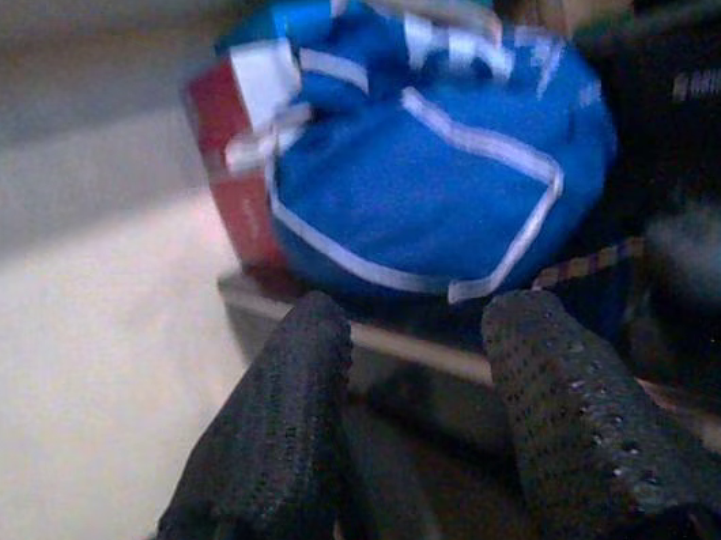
Input: Give me the range from the camera to the spot at pixel (102, 460). Roughly is fine. Reply in plain English.
Output: Roughly 65 centimeters from the viewpoint.
Input: So how far away from us is the spot at pixel (223, 275) in this picture? Roughly is fine. Reply in plain English.
Output: It's roughly 72 centimeters from the lens.
Input: Please report the distance between the lens and the spot at pixel (529, 113). Roughly is fine. Reply in plain English.
Output: 42 centimeters from the camera.
Input: Out of the spot at pixel (539, 506) and the spot at pixel (350, 219), which is closer in? Reply in plain English.
Output: The spot at pixel (539, 506) is in front.
Input: Need depth of the spot at pixel (104, 250) from the camera. Roughly is fine. Reply in plain English.
Output: That's 65 centimeters.
Input: Depth estimate for the spot at pixel (440, 42), please. Roughly is fine. Reply in plain English.
Output: I'd estimate 48 centimeters.
Input: distance the spot at pixel (529, 113) and the spot at pixel (350, 219)
Roughly is fine. Reply in plain English.
Output: I get 16 centimeters.
